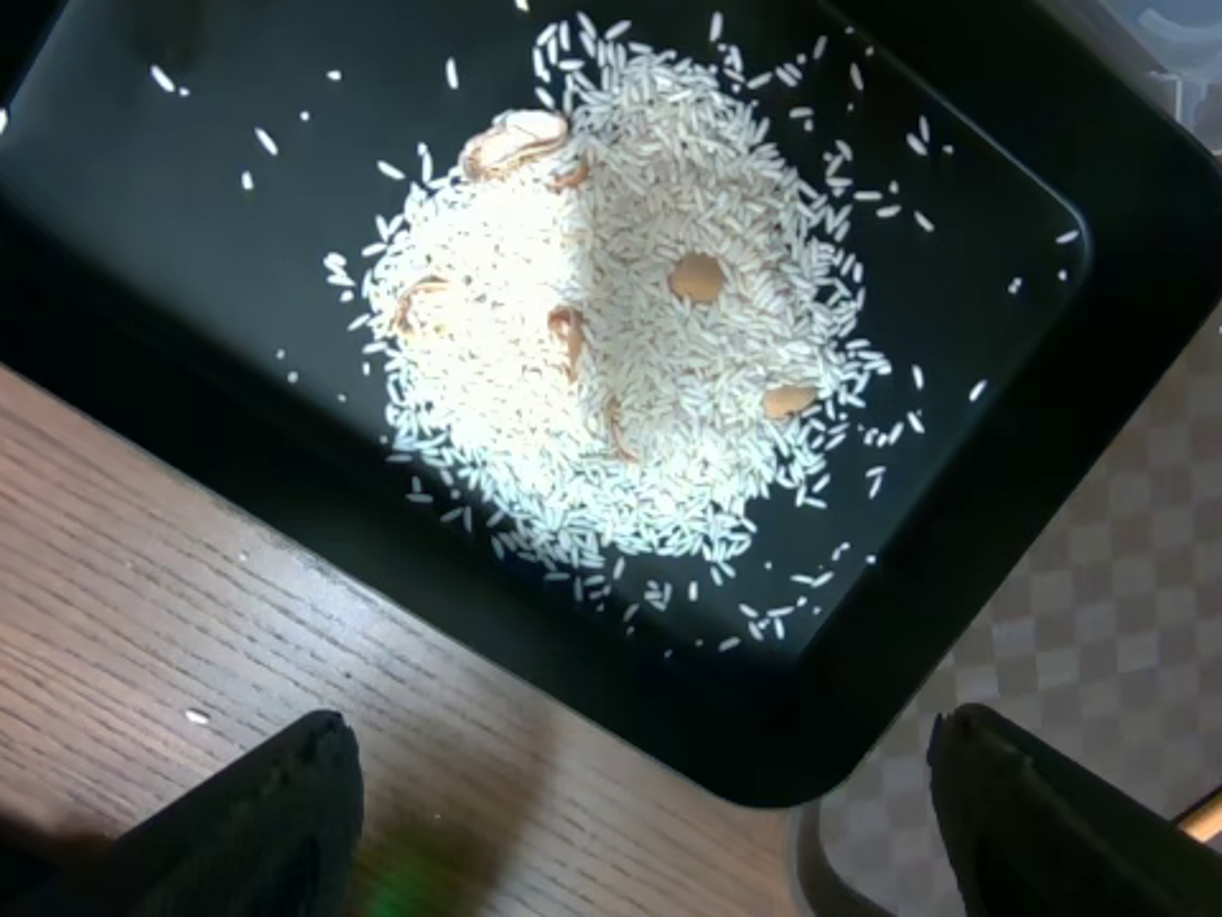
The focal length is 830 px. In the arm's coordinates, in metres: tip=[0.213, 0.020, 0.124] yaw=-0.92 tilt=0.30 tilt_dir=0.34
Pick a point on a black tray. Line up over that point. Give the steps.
Black tray: pixel (123, 154)
Going straight down, the gripper lands at: (592, 500)
Offset right in the image ≈ -0.115 m
Offset up in the image ≈ 0.088 m
Image right, in the arm's axes = (cos(yaw), sin(yaw)) = (cos(-0.92), sin(-0.92)) = (0.606, -0.796)
Image up, in the arm's axes = (-sin(yaw), cos(yaw)) = (0.796, 0.606)
Move = offset right × image right + offset up × image up = -0.115 × (0.606, -0.796) + 0.088 × (0.796, 0.606) = (0.000, 0.145) m
Target = tip + move = (0.213, 0.020) + (0.000, 0.145) = (0.213, 0.165) m
Distance to move = √(0.000² + 0.145²) = 0.145 m
Lined up to begin with (within 0.02 m)? 0.145 ≥ 0.02, so no
